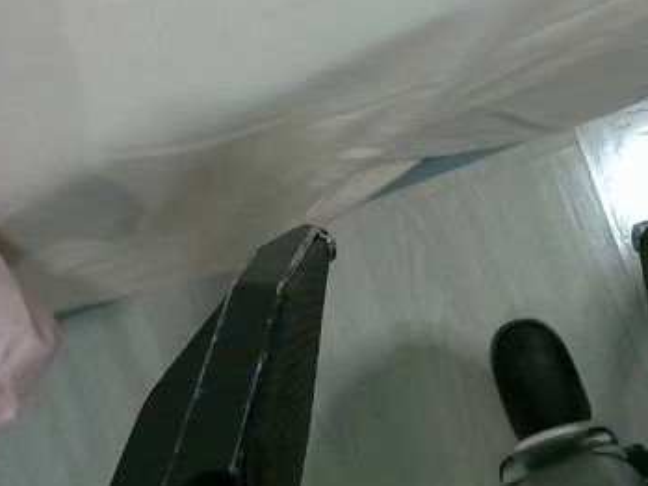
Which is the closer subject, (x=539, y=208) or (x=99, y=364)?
(x=539, y=208)

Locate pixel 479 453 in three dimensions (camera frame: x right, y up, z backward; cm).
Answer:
(13.8, -18.5, -67.0)

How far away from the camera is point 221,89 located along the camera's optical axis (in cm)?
26.5

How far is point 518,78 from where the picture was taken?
26.9 centimetres

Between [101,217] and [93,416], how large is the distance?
1.615ft

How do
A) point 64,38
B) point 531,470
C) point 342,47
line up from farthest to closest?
point 531,470 → point 64,38 → point 342,47

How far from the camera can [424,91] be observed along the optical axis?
26.2cm

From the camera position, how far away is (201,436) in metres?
0.07

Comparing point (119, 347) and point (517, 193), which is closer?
point (517, 193)

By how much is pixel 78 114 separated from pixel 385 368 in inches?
18.03

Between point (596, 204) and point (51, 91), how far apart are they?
1.593 ft

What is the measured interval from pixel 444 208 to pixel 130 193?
40.9 centimetres

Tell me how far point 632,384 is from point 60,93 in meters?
0.53

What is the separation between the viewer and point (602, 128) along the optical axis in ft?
2.06

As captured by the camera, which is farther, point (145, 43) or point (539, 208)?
point (539, 208)

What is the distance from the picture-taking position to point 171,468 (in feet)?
0.23

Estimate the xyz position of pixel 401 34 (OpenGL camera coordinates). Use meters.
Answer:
(0.026, 0.070, -0.243)

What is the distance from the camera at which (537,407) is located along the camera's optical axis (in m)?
0.62

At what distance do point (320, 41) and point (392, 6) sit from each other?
0.03 m

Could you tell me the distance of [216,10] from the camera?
10.21 inches

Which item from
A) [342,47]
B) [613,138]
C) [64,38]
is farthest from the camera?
[613,138]

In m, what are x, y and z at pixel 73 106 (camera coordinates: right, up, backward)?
(-0.090, 0.050, -0.282)

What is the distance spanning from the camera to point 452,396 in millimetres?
674
